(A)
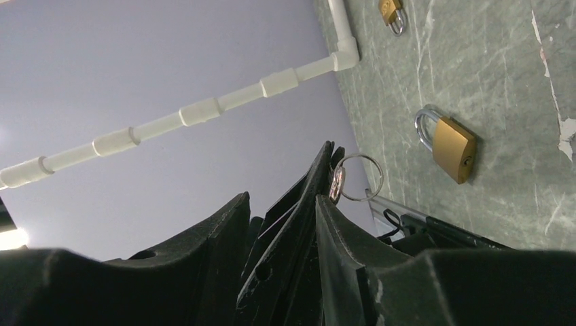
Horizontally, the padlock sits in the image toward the right.
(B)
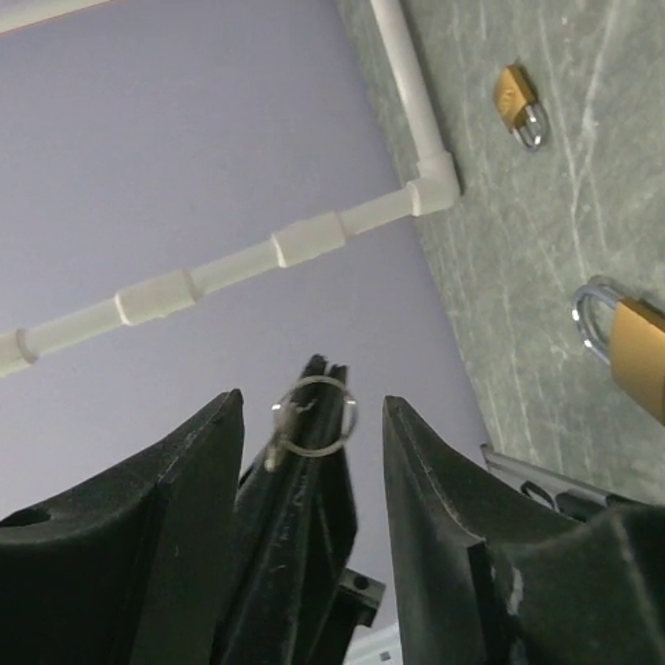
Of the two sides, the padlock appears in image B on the right.
